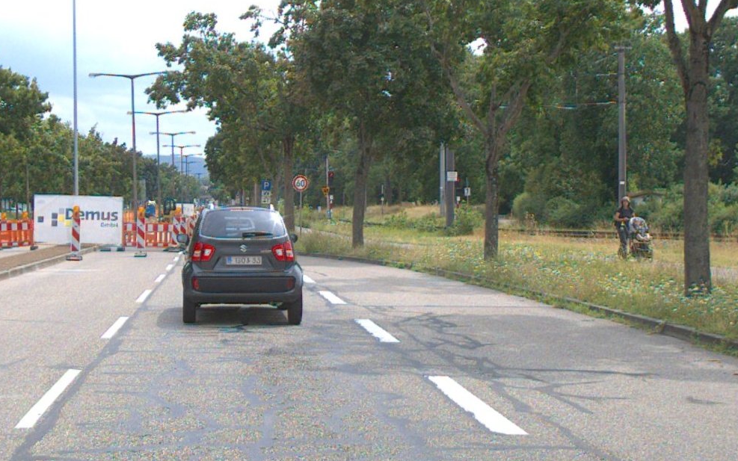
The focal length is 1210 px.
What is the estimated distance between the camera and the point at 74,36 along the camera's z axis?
4571 centimetres

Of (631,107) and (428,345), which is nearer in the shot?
(428,345)

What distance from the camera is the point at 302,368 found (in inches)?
468

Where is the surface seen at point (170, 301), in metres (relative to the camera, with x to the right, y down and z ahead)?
(-3.40, 1.16, 20.47)

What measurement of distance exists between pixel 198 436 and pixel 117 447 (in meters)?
0.60

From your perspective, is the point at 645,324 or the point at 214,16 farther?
the point at 214,16

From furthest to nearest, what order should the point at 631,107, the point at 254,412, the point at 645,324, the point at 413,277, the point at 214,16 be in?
1. the point at 631,107
2. the point at 214,16
3. the point at 413,277
4. the point at 645,324
5. the point at 254,412

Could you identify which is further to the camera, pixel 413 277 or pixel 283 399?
pixel 413 277

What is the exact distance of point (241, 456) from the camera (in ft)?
25.2

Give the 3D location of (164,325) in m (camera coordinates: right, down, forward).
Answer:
(-2.75, 1.22, 16.14)

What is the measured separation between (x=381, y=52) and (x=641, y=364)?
26585mm

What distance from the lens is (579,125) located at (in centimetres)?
7419

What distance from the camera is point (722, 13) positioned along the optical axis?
1731 cm

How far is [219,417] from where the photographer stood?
9.11 m

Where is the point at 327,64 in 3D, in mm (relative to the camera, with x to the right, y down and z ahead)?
(-1348, -5034, 38292)

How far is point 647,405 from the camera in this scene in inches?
397

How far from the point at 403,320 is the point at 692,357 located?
5055mm

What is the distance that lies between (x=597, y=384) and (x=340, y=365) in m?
2.48

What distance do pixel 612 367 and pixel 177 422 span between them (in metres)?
5.39

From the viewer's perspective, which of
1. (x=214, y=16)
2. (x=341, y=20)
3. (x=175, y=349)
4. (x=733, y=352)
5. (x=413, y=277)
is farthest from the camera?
(x=214, y=16)

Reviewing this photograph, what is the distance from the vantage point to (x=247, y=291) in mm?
15503

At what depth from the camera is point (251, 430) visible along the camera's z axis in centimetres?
848

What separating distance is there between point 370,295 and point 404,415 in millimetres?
13011
